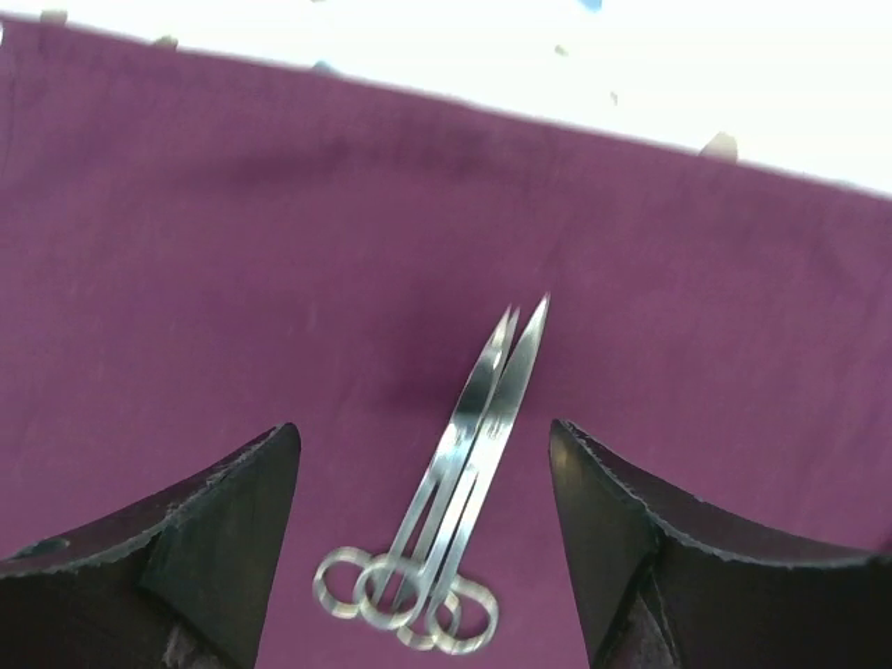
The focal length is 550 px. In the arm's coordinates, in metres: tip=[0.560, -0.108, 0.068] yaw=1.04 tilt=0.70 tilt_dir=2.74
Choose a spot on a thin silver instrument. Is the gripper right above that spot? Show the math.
Thin silver instrument: pixel (460, 473)
Spot straight below the gripper: (443, 390)
Gap right in the image: about 0.007 m
Gap up in the image: about -0.031 m
Image right, in the arm's axes = (cos(yaw), sin(yaw)) = (cos(1.04), sin(1.04)) = (0.506, 0.862)
Image up, in the arm's axes = (-sin(yaw), cos(yaw)) = (-0.862, 0.506)
Move = gap right * image right + gap up * image up = 0.007 * (0.506, 0.862) + (-0.031) * (-0.862, 0.506) = (0.030, -0.010) m
Goal = tip + move = (0.560, -0.108) + (0.030, -0.010) = (0.590, -0.118) m
Distance to move = sqrt(0.030^2 + (-0.010)^2) = 0.032 m
Lined up (within 0.02 m)? 0.032 >= 0.02, so no
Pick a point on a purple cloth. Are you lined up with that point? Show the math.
Purple cloth: pixel (245, 247)
Spot straight below the gripper: (443, 390)
Gap right in the image: about -0.070 m
Gap up in the image: about 0.050 m
Image right, in the arm's axes = (cos(yaw), sin(yaw)) = (cos(1.04), sin(1.04)) = (0.506, 0.862)
Image up, in the arm's axes = (-sin(yaw), cos(yaw)) = (-0.862, 0.506)
Move = gap right * image right + gap up * image up = -0.070 * (0.506, 0.862) + 0.050 * (-0.862, 0.506) = (-0.079, -0.035) m
Goal = tip + move = (0.560, -0.108) + (-0.079, -0.035) = (0.481, -0.143) m
Distance to move = sqrt((-0.079)^2 + (-0.035)^2) = 0.086 m
Lined up (within 0.02 m)? 0.086 >= 0.02, so no
